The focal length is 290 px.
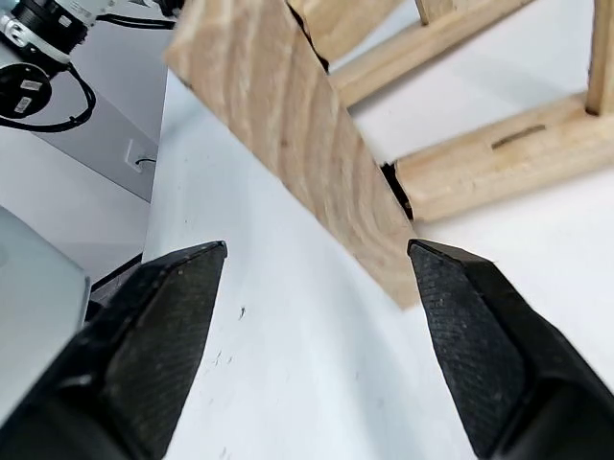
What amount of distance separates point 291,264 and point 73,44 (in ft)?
1.142

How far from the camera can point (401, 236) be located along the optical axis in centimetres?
13.8

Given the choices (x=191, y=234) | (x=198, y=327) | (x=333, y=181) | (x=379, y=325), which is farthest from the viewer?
(x=191, y=234)

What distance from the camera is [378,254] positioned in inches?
5.33

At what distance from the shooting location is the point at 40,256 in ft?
0.691

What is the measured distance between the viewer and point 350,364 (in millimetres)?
152

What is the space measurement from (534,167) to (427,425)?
13.2 centimetres

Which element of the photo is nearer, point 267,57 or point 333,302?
point 267,57

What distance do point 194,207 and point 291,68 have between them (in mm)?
279

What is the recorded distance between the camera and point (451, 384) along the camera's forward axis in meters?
0.073

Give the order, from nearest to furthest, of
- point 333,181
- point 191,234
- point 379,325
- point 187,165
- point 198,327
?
1. point 198,327
2. point 333,181
3. point 379,325
4. point 191,234
5. point 187,165

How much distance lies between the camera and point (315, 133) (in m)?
0.101

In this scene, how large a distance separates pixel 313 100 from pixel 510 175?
4.45 inches

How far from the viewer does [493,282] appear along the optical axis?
6.4 centimetres

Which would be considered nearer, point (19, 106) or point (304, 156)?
point (304, 156)

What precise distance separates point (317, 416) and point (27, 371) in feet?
0.546

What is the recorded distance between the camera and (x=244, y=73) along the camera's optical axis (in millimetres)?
83

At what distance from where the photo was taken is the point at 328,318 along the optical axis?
6.84 inches

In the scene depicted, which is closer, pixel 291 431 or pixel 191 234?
pixel 291 431

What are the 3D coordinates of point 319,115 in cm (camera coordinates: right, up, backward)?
(0.3, 4.3, -9.9)

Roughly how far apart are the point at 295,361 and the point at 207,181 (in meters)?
0.262

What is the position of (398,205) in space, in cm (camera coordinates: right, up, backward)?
(4.0, 1.7, -13.6)

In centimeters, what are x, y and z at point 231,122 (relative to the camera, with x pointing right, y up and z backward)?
(-2.4, 3.6, -8.8)
